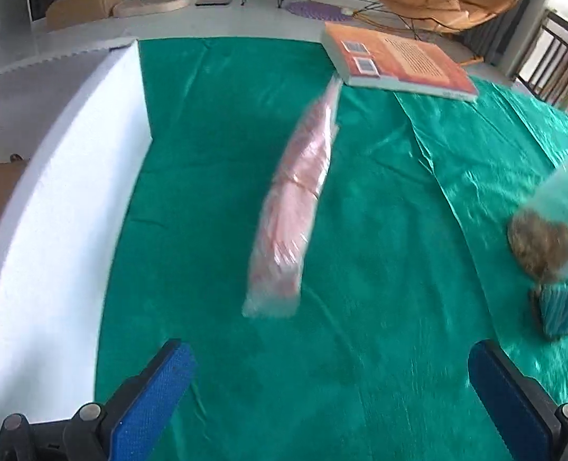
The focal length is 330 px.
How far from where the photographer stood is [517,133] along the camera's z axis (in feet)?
1.178

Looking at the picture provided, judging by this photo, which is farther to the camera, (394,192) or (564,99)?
(564,99)

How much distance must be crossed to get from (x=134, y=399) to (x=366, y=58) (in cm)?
41.1

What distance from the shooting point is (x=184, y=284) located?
19.6 cm

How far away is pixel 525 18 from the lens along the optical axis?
1483 mm

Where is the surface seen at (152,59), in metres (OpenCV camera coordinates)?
(-0.176, -0.220, 0.358)

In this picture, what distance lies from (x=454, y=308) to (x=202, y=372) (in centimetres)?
17.1

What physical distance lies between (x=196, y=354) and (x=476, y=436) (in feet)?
0.592

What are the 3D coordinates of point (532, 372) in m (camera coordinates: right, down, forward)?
(0.181, 0.105, 0.171)

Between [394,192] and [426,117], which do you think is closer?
[394,192]

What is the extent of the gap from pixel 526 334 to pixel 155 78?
44.6 centimetres

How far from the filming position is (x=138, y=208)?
0.738ft

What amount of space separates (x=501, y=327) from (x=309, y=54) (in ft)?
1.271

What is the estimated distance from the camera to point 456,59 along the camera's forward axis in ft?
5.688

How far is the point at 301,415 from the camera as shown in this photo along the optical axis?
0.157 meters

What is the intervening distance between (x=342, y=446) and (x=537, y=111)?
24.19 inches

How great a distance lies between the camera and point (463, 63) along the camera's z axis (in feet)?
5.575

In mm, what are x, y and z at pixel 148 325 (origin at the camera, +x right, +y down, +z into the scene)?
(-83, 55, 178)

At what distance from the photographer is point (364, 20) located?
1.816 m

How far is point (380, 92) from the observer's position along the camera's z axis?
35.4 centimetres

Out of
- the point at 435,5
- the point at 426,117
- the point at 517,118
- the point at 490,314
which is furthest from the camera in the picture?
the point at 435,5

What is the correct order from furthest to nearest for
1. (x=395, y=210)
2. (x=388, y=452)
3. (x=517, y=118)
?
(x=517, y=118) → (x=395, y=210) → (x=388, y=452)
